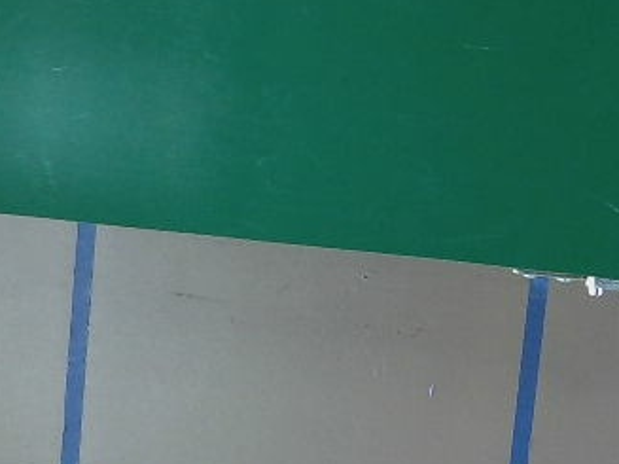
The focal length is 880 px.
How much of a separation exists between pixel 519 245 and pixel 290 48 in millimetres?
136

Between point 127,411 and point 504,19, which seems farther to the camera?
point 127,411

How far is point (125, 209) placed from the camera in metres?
0.406

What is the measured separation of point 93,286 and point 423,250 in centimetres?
19.2

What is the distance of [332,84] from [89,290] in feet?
0.614

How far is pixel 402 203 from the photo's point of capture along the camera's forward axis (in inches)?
15.42

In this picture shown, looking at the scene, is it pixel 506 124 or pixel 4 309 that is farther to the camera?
pixel 4 309

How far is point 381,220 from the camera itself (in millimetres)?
393

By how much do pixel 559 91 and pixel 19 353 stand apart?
1.042 ft

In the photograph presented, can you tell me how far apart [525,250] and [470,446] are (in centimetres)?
13.8

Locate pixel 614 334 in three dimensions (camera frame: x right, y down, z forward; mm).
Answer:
(163, 55, 458)

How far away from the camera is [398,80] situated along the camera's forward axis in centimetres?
38.7

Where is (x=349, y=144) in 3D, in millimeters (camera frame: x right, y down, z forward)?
(18, -39, 392)

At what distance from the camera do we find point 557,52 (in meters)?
0.378

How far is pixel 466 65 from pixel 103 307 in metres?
0.237

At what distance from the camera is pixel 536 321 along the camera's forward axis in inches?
18.19

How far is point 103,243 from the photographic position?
48.2 cm

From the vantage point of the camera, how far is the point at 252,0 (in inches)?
15.34

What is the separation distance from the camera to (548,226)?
0.386m

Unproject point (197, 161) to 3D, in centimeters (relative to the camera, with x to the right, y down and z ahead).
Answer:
(-5.0, -3.2, 40.0)
